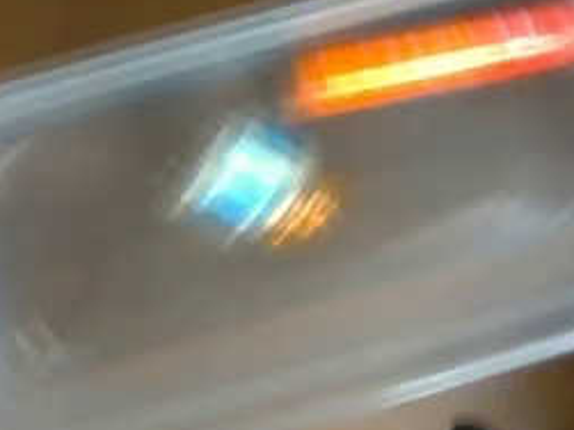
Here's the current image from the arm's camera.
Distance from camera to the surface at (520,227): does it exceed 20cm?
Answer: yes
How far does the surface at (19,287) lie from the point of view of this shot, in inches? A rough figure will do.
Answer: about 13in
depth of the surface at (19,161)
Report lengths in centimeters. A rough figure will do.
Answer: about 32cm
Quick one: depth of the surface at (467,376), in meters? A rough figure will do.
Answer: about 0.37m
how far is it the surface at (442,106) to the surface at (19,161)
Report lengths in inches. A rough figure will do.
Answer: about 8in
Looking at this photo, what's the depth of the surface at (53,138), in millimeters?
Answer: about 319mm
